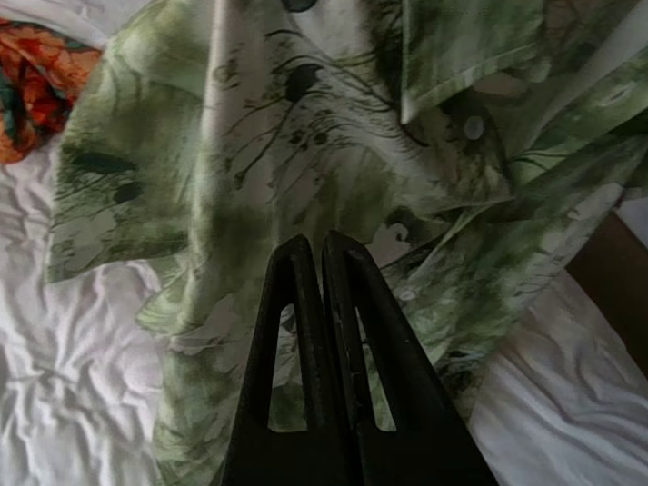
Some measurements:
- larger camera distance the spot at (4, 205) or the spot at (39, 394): spot at (4, 205)
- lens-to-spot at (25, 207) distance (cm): 80
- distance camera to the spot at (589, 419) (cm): 77
